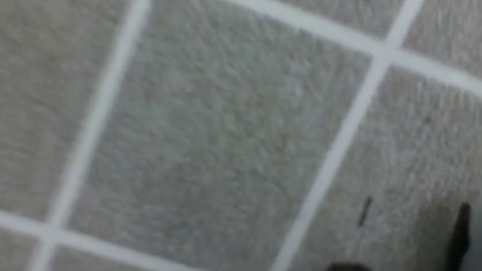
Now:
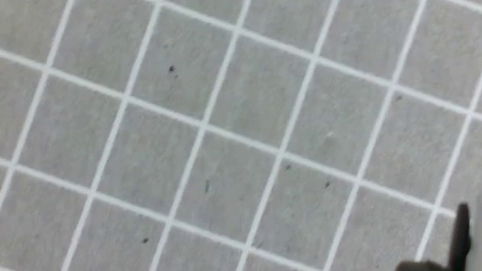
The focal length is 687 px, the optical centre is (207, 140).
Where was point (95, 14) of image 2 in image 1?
out of view
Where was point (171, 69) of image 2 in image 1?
out of view
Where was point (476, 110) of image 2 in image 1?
out of view
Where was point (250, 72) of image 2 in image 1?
out of view
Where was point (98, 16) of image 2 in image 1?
out of view
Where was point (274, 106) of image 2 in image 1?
out of view
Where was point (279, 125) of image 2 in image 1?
out of view
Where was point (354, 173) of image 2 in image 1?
out of view
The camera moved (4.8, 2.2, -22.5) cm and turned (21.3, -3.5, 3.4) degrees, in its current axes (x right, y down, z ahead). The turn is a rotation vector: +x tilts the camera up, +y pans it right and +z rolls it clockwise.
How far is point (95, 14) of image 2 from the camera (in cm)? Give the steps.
Same point in image 1: out of view, so can't triangulate
Depth ≈ 31.7 cm
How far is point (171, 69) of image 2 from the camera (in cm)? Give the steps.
Same point in image 1: out of view, so can't triangulate
Depth ≈ 31.8 cm
